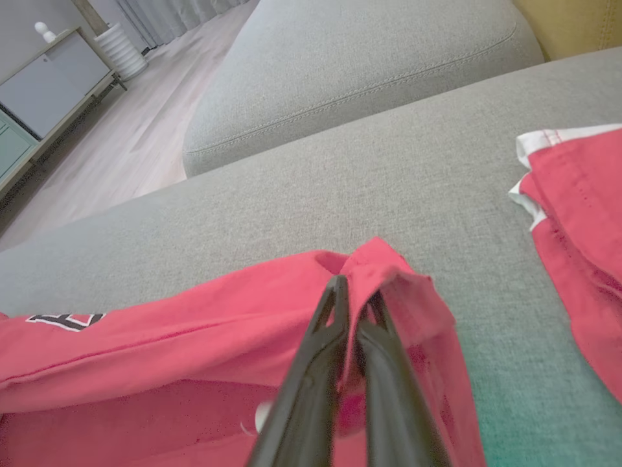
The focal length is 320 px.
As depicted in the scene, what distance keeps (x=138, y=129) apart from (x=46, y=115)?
2.274 feet

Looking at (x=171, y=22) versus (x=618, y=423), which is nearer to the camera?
(x=618, y=423)

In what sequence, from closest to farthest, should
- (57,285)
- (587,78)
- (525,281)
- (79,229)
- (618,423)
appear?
(618,423), (525,281), (587,78), (57,285), (79,229)

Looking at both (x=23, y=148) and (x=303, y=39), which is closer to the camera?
(x=303, y=39)

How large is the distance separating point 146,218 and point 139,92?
8.663 ft

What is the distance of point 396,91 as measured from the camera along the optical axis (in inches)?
15.79

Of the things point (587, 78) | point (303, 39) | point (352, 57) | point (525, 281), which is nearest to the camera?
point (525, 281)

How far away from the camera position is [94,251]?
1.076 feet

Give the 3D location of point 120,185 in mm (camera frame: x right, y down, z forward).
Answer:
(-840, -208, 1526)

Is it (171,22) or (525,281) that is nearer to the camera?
(525,281)

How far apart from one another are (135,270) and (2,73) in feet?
9.631

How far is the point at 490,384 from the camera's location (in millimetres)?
115

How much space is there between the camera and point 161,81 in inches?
96.58

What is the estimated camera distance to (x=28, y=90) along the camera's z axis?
2077mm

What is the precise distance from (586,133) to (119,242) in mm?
361

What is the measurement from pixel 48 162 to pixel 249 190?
272.6 cm

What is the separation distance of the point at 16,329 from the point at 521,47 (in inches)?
22.01

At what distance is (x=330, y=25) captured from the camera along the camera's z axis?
20.33 inches

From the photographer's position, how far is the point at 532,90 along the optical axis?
8.97 inches

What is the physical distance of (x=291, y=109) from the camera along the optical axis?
452mm

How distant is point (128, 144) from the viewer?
6.074ft

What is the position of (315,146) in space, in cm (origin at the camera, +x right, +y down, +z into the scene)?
(0.5, -7.8, 29.7)

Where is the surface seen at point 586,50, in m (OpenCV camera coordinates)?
(0.309, -0.208, 0.333)
